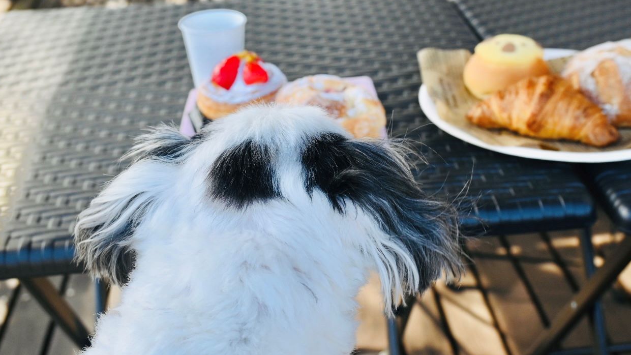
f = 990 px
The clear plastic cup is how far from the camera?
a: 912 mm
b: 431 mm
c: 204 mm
a
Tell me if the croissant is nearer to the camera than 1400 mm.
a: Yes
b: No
a
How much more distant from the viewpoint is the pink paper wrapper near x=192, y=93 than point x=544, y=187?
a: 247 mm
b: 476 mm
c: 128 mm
c
